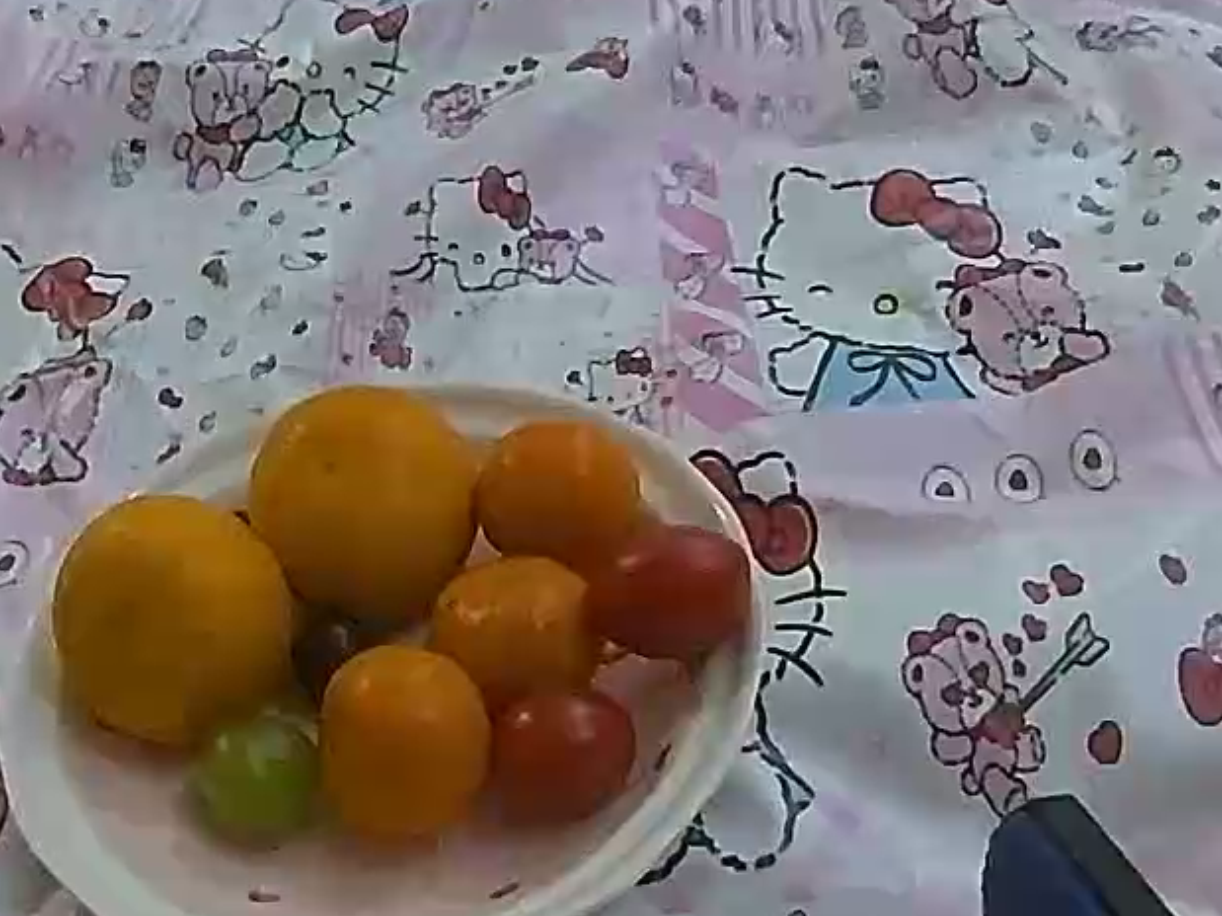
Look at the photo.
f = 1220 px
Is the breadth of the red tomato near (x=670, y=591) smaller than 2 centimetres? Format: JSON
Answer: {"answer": false}
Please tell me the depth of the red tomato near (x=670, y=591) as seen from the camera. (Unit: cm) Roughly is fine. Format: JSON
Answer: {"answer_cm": 28}
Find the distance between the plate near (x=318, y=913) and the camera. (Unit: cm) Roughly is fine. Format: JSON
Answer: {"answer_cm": 26}
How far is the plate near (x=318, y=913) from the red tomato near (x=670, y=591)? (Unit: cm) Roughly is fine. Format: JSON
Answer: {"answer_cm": 11}
